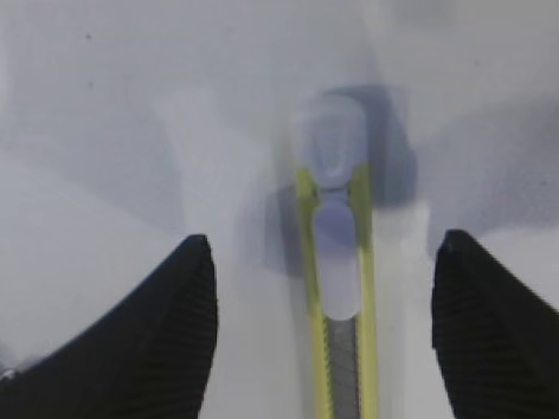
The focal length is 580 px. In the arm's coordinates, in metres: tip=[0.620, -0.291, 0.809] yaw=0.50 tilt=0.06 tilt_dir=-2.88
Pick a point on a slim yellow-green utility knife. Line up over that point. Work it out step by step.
Slim yellow-green utility knife: pixel (338, 341)
Going straight down, the gripper lands at: (320, 249)
Offset right in the picture ≈ 0.004 m
Offset up in the picture ≈ -0.025 m
Picture right, in the arm's axes = (cos(yaw), sin(yaw)) = (cos(0.50), sin(0.50)) = (0.878, 0.479)
Picture up, in the arm's axes = (-sin(yaw), cos(yaw)) = (-0.479, 0.878)
Move = offset right × picture right + offset up × picture up = 0.004 × (0.878, 0.479) + (-0.025) × (-0.479, 0.878) = (0.015, -0.020) m
Goal = tip + move = (0.620, -0.291) + (0.015, -0.020) = (0.635, -0.311) m
Length of the move = √(0.015² + (-0.020)²) = 0.025 m
Lined up before the move (within 0.02 m)? 0.025 ≥ 0.02, so no
